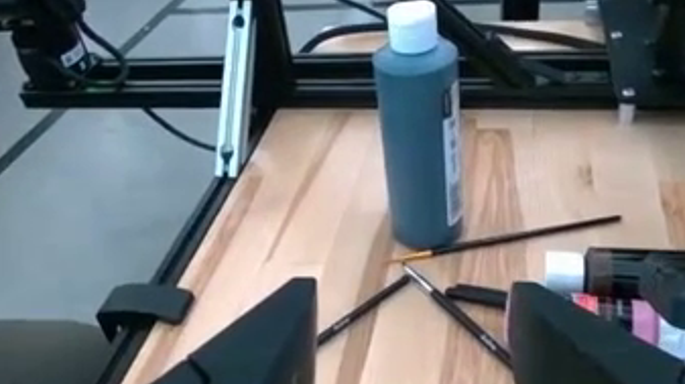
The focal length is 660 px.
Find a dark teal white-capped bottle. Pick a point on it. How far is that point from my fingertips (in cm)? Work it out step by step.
Where the fingertips would meet: pixel (415, 305), depth: about 10.9 cm
Dark teal white-capped bottle: pixel (417, 122), depth: about 38.6 cm
Ahead = object depth - fingertip depth = 38.6 - 10.9 = 27.7 cm
Right of the fingertips: about 2.8 cm
Down from the fingertips: about -5.9 cm
Total distance = sqrt(ahead^2 + right^2 + down^2) = sqrt(27.7^2 + 2.8^2 + (-5.9)^2) = 28.5 cm
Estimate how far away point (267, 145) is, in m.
0.577
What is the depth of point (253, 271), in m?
0.450
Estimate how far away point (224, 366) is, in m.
0.073
